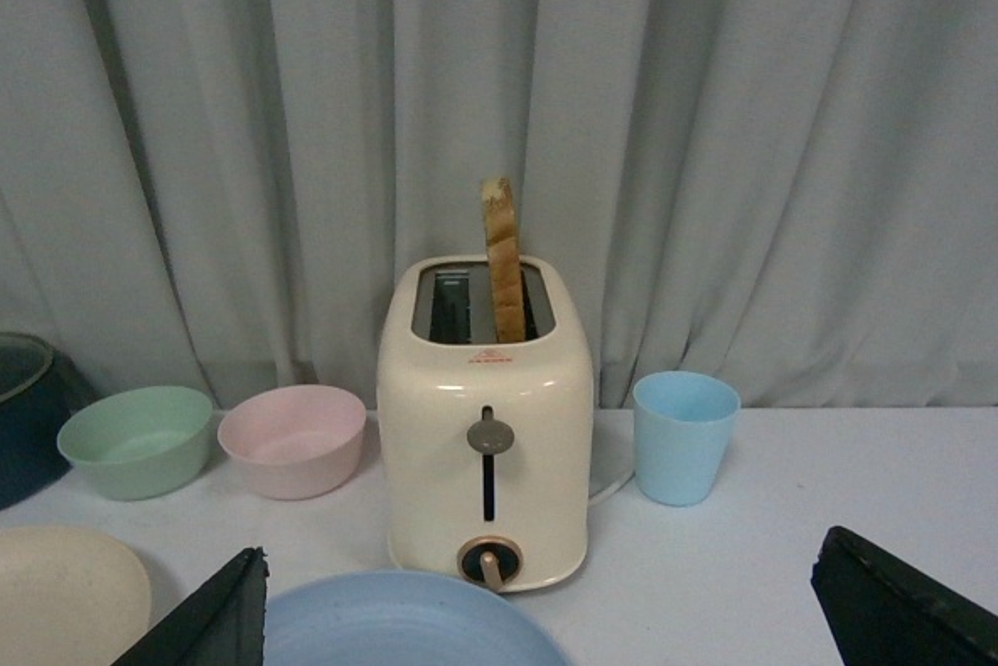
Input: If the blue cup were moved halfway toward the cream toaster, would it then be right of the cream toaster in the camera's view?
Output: Yes.
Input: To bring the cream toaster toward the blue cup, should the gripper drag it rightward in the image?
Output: Yes.
